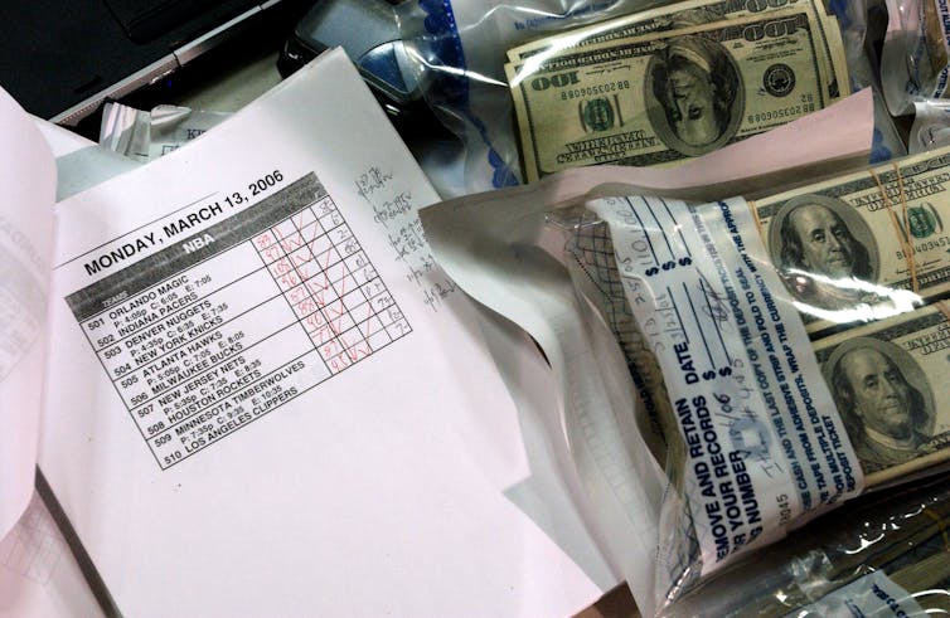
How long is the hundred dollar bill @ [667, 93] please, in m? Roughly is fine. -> 0.15
